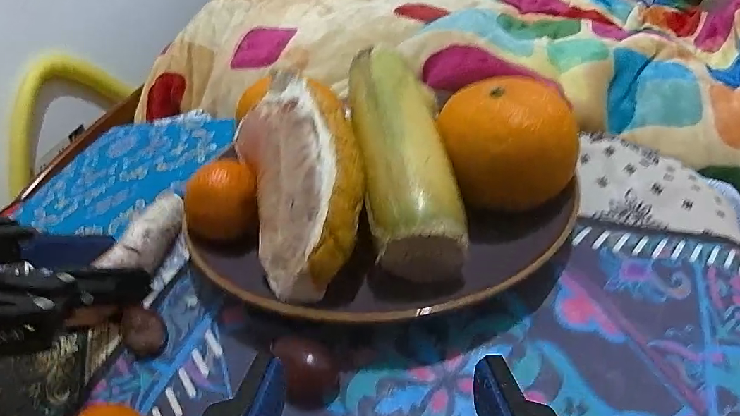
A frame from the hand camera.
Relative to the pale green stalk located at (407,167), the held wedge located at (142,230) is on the left in the image.
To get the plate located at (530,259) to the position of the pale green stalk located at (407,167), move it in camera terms 0.046 m to the left, 0.032 m up and 0.004 m back.
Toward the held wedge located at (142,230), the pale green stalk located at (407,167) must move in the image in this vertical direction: down.
